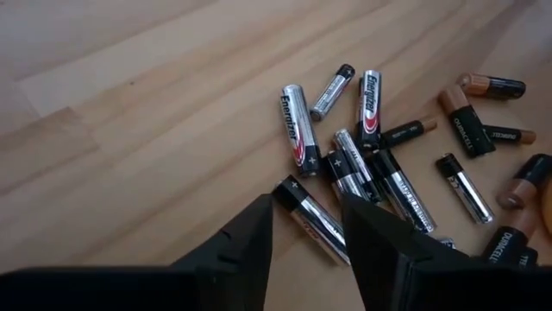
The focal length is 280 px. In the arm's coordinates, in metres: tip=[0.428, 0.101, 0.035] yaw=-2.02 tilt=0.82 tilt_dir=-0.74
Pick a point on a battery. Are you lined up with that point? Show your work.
Battery: at (304, 142)
Spot straight below the gripper: (285, 218)
Error right in the image ≈ 0.008 m
Error up in the image ≈ 0.038 m
Image right, in the arm's axes = (cos(yaw), sin(yaw)) = (cos(-2.02), sin(-2.02)) = (-0.434, -0.901)
Image up, in the arm's axes = (-sin(yaw), cos(yaw)) = (0.901, -0.434)
Move = error right × image right + error up × image up = 0.008 × (-0.434, -0.901) + 0.038 × (0.901, -0.434) = (0.031, -0.024) m
Target = tip + move = (0.428, 0.101) + (0.031, -0.024) = (0.459, 0.077) m
Length of the move = √(0.031² + (-0.024)²) = 0.039 m
Lined up (within 0.02 m)? 0.039 ≥ 0.02, so no
